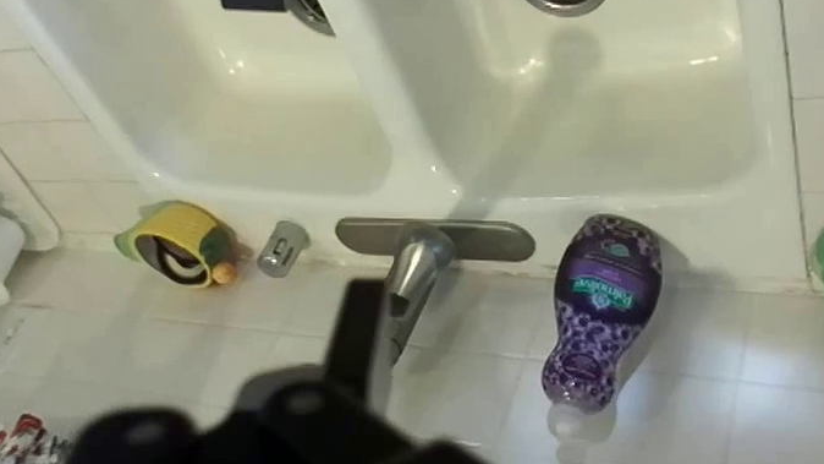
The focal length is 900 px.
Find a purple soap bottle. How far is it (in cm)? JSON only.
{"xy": [611, 266], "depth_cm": 90.0}
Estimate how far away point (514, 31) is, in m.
1.073
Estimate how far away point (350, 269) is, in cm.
117.0
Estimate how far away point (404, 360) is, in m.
1.052
